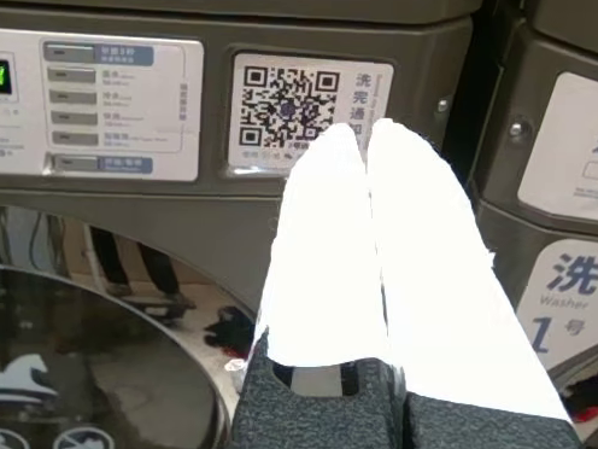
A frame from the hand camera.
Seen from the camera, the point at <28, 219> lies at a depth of 55 cm.
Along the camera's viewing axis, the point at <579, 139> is 51 cm out.
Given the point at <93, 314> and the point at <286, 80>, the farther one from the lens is the point at <93, 314>.
